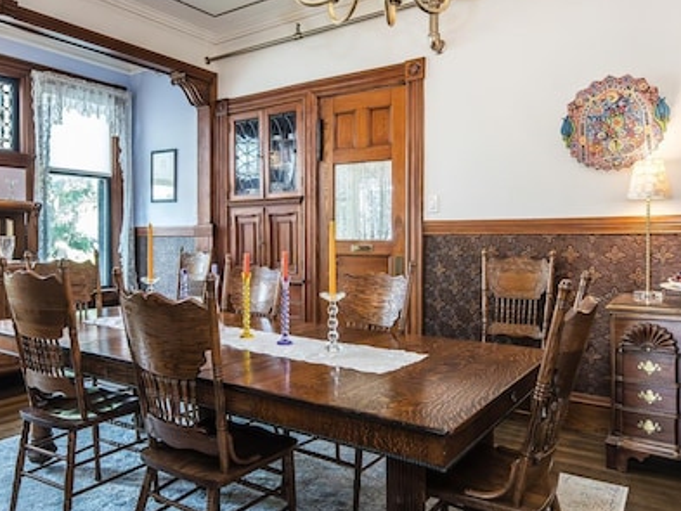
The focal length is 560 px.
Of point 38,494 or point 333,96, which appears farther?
point 333,96

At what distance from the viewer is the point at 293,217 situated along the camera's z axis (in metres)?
4.62

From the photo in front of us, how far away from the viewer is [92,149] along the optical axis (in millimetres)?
5365

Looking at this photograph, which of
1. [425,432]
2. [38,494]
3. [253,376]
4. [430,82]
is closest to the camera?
[425,432]

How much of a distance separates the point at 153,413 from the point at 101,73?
4.59 m

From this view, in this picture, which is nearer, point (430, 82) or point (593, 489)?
point (593, 489)

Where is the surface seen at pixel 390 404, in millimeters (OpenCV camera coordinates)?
(129, 394, 1497)

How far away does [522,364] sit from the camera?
1.99 metres

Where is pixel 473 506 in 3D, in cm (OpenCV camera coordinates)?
(37, 71, 161)

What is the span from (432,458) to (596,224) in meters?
2.43

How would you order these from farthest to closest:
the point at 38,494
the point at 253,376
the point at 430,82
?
the point at 430,82 > the point at 38,494 > the point at 253,376

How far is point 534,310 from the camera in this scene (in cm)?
343

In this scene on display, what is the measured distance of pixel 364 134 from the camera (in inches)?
167

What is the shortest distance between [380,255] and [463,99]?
4.00 ft

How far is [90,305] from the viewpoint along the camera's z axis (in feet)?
16.1

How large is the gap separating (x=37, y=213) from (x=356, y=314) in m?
3.34

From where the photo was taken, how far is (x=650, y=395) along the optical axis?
278 cm

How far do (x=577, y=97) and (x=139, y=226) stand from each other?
4.19m

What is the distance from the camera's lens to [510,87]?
3595 mm

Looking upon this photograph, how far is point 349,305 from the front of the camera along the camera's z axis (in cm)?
283

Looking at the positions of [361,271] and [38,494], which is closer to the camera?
[38,494]

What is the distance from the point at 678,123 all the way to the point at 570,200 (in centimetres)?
65

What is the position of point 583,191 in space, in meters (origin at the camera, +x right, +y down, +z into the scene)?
(1.41, -0.37, 3.38)
